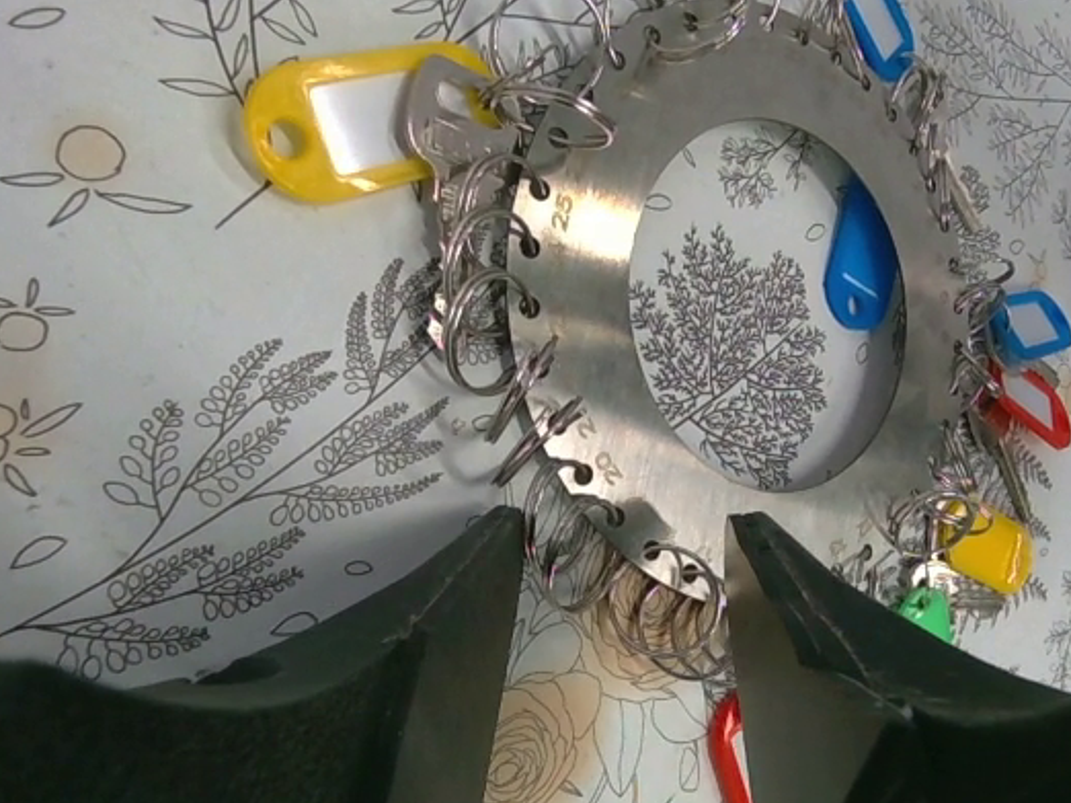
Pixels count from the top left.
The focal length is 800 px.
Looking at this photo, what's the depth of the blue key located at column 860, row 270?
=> Approx. 21.0 centimeters
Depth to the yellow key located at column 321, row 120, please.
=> Approx. 13.1 centimeters
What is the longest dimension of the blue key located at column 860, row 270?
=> Approx. 3.4 centimeters
